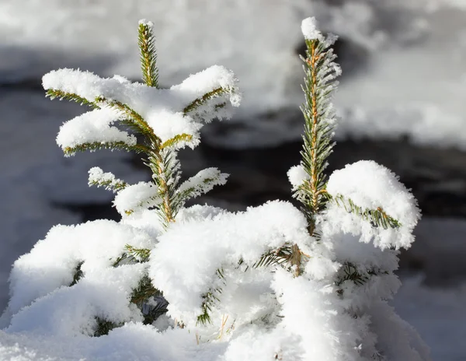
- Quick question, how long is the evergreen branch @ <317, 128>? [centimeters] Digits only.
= 15.0
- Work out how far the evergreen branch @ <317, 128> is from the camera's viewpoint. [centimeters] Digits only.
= 42.3
